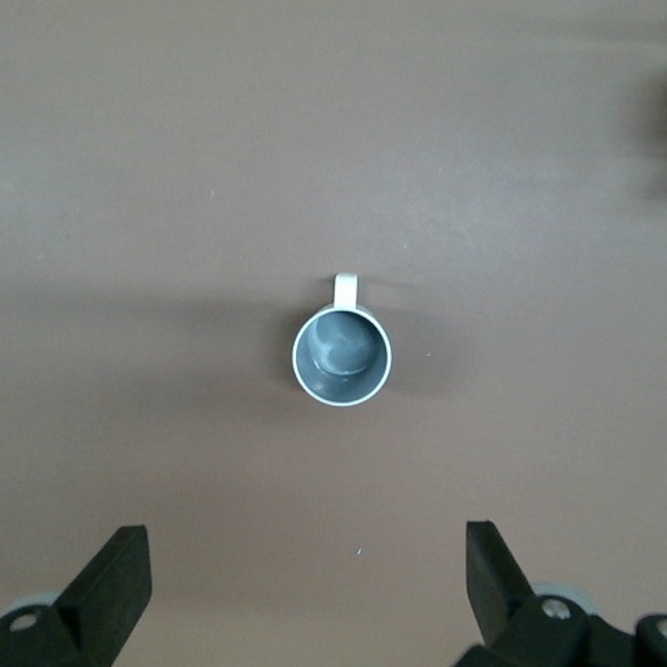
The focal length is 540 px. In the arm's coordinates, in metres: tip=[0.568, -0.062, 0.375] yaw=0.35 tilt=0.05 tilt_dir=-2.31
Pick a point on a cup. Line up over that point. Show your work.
Cup: pixel (343, 346)
Going straight down, the gripper lands at: (346, 344)
Offset right in the image ≈ -0.003 m
Offset up in the image ≈ -0.002 m
Image right, in the arm's axes = (cos(yaw), sin(yaw)) = (cos(0.35), sin(0.35)) = (0.939, 0.343)
Image up, in the arm's axes = (-sin(yaw), cos(yaw)) = (-0.343, 0.939)
Move = offset right × image right + offset up × image up = -0.003 × (0.939, 0.343) + (-0.002) × (-0.343, 0.939) = (-0.002, -0.003) m
New position = tip + move = (0.568, -0.062) + (-0.002, -0.003) = (0.566, -0.065) m
Length of the move = √((-0.002)² + (-0.003)²) = 0.004 m
Lined up before moving (within 0.02 m)? 0.004 < 0.02, so yes
